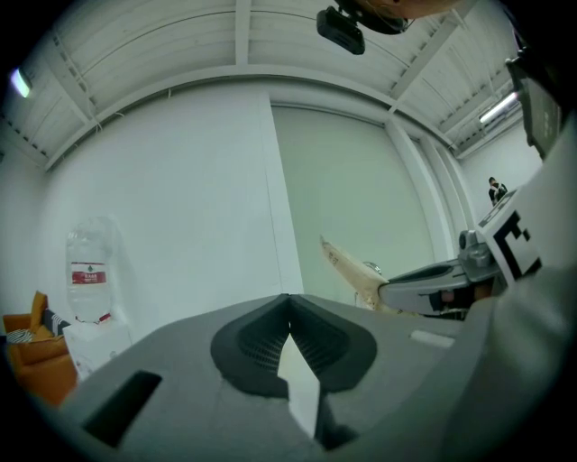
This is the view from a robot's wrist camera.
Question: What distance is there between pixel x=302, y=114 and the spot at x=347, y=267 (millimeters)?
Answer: approximately 1550 mm

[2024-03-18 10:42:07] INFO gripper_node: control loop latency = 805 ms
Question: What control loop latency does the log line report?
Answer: 805 ms

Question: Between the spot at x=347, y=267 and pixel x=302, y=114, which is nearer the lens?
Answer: the spot at x=347, y=267

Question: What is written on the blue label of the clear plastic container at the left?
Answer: The label on the clear plastic container is red and white, not blue.

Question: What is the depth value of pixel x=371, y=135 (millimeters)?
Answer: approximately 1300 mm

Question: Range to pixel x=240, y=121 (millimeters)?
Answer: approximately 761 mm

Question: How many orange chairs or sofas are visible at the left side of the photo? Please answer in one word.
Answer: One

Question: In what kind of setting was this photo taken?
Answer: It was taken indoors, in a room with white walls and a high white ceiling with exposed beams.

